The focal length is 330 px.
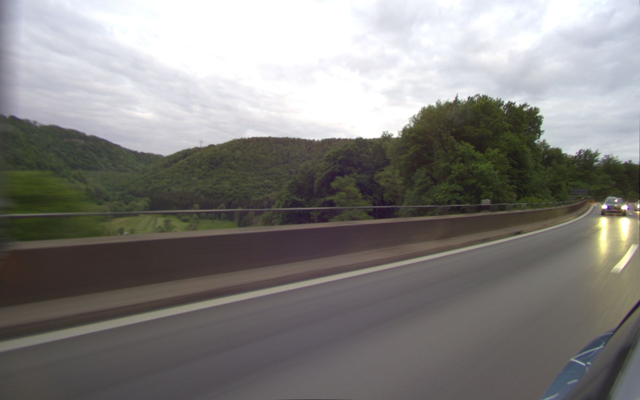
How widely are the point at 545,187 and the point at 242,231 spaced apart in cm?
7121

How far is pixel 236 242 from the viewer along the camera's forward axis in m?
6.12

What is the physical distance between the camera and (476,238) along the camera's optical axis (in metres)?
11.6

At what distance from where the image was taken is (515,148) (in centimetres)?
6452

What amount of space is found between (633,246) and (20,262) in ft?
51.4

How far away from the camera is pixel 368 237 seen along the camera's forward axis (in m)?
8.59

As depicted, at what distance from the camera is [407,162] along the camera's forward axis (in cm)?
6750

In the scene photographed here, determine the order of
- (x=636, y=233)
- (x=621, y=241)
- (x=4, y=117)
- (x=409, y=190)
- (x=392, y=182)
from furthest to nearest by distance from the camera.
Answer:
(x=392, y=182) → (x=409, y=190) → (x=636, y=233) → (x=621, y=241) → (x=4, y=117)

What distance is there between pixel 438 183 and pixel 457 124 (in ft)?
37.3

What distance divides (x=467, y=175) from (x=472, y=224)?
4571cm

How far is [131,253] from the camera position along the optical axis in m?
5.00

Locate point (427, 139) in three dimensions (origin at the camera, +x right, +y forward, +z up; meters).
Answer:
(23.02, 68.13, 11.26)

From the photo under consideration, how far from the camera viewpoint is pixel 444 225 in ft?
36.9

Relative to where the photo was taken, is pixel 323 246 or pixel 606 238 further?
pixel 606 238

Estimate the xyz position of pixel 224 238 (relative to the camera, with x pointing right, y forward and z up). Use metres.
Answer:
(-1.64, 5.94, -0.73)

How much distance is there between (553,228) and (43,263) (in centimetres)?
2027

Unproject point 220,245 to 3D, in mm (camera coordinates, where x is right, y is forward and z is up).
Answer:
(-1696, 5901, -847)

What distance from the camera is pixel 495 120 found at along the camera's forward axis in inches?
2378

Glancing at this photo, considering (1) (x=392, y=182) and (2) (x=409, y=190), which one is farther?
(1) (x=392, y=182)

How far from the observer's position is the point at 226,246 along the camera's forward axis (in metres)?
5.99

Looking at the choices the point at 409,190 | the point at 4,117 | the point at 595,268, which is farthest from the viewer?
the point at 409,190

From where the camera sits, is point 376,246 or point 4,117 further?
point 376,246

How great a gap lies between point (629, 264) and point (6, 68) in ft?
35.9
